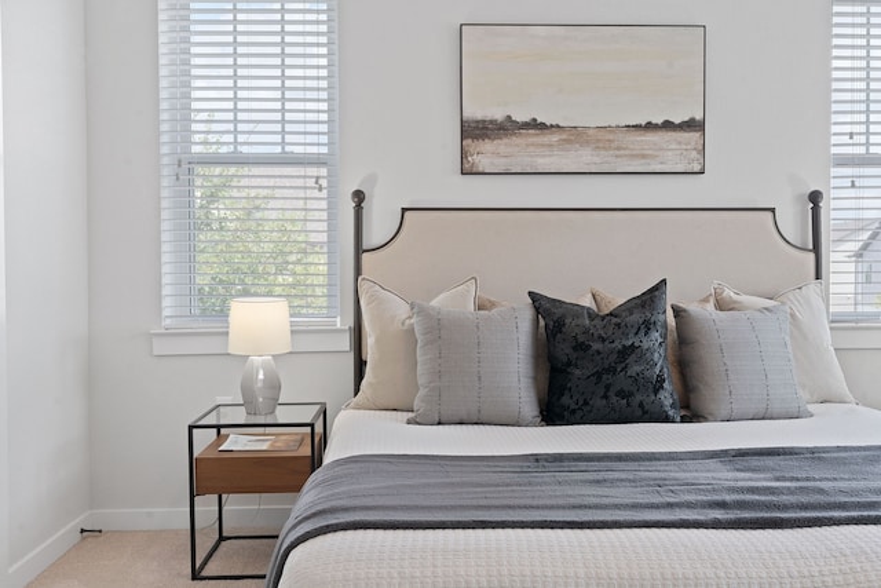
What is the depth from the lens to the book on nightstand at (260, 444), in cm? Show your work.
Opposite edges: (222, 442), (301, 442)
Actual size across the view ≈ 29.5 cm
Size in pixels = 301 − 222 = 79 px
Focal length ≈ 810 px
Distance = focal length × actual size ÷ size in pixels = 810 × 29.5 ÷ 79 = 302.5 cm
